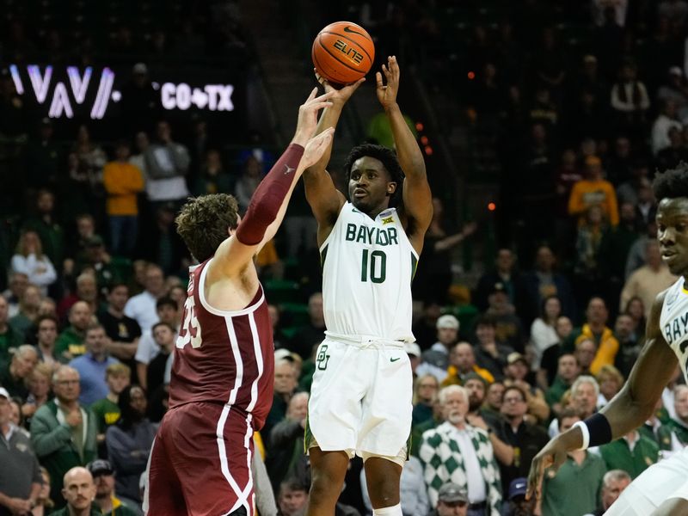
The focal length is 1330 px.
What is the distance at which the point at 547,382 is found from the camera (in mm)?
14578

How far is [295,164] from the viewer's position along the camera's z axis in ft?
21.6

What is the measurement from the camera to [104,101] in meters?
18.6

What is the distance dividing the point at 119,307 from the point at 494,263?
6040 mm

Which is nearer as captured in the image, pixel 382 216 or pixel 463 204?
pixel 382 216

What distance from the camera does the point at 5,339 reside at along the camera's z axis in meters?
12.8

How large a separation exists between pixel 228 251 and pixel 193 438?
942mm

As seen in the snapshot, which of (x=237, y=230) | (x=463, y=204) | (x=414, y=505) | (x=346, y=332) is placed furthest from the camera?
(x=463, y=204)

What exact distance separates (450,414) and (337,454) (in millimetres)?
4194

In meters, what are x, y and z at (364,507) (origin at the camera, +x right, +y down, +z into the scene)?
(0.17, 2.15, 11.43)

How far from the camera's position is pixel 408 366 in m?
7.70

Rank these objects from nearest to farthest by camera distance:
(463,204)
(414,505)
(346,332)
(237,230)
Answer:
(237,230), (346,332), (414,505), (463,204)

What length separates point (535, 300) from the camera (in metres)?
16.2

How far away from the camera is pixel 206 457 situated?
652 cm

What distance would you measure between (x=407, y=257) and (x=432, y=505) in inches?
158

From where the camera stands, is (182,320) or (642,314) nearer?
(182,320)

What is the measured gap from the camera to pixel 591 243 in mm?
17188

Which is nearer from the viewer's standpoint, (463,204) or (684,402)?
(684,402)

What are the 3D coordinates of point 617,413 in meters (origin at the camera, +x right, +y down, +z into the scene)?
(1.38, 0.78, 6.67)

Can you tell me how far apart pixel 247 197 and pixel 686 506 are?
11.4 meters

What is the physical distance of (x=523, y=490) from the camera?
1113 cm

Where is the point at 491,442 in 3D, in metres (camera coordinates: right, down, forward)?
(1.33, 1.66, 11.98)

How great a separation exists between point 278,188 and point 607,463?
21.5 feet
